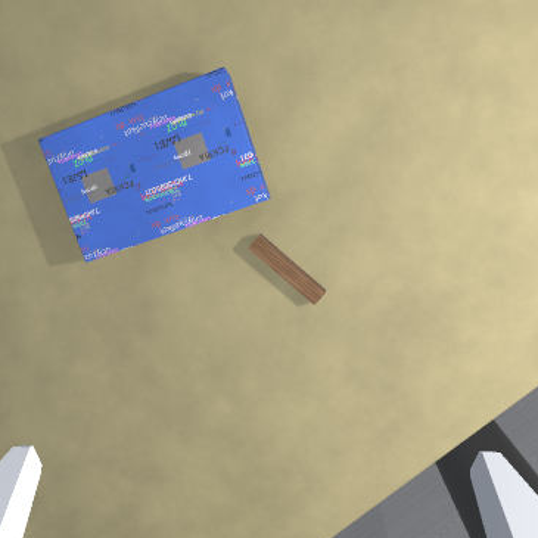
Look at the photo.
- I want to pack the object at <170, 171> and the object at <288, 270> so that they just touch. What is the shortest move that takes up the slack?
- ~2.4 centimetres
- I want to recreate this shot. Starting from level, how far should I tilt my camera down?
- ~81°
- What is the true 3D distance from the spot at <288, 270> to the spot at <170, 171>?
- ~11.7 centimetres
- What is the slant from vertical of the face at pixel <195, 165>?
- ~90°
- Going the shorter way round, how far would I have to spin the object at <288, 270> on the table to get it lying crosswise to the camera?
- ~41°
